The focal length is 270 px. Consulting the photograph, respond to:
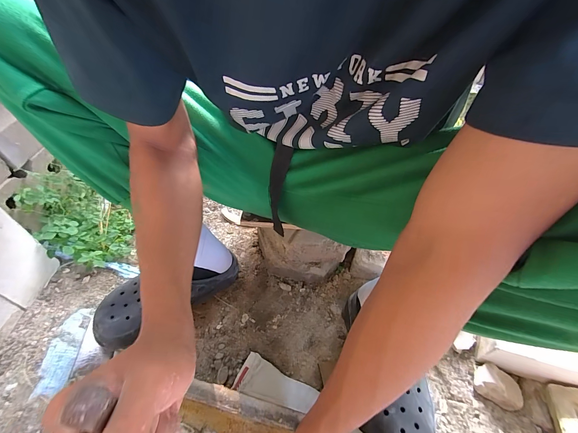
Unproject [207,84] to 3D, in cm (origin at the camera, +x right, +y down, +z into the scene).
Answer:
(-7.5, -12.1, 24.8)

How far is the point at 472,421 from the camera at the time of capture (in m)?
0.428

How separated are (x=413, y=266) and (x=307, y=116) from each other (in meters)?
0.197

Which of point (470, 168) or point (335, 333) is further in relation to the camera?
point (335, 333)

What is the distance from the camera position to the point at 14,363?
0.444 meters

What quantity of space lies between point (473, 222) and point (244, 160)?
30.1cm

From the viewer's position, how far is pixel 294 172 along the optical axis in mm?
358

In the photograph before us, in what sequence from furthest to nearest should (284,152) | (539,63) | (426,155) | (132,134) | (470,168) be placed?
(284,152) → (132,134) → (426,155) → (470,168) → (539,63)

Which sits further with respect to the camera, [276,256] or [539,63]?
[276,256]

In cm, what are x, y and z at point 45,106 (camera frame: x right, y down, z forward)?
(-29.7, -13.4, 32.9)

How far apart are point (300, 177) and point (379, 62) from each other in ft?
0.588

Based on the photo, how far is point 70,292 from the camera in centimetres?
53.4

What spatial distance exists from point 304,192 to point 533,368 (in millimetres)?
485

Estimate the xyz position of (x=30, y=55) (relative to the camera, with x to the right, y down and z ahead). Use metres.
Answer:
(-0.303, -0.188, 0.315)

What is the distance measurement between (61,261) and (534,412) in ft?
3.002

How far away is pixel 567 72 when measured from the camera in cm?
12.0

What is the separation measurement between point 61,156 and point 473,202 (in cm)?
48.4

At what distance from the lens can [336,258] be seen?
54.7cm

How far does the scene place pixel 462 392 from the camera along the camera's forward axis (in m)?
0.454

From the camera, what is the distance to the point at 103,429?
0.441ft

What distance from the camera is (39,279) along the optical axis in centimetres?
51.7

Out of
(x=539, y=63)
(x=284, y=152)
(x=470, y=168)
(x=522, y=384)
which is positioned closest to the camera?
(x=539, y=63)
